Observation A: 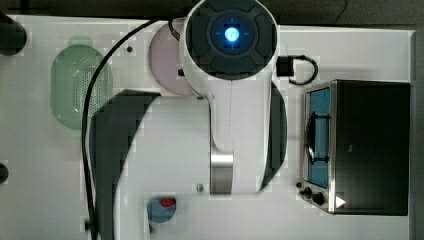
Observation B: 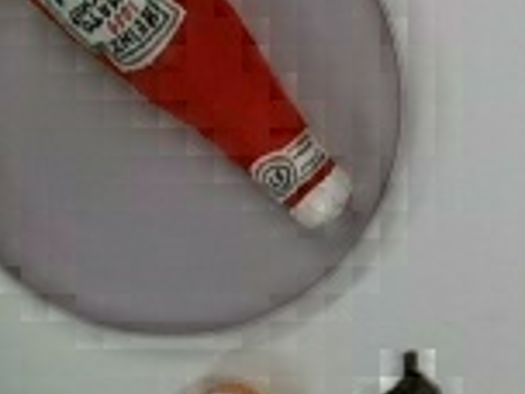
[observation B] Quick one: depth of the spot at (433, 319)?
About 0.533 m.

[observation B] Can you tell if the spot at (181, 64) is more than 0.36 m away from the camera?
Yes.

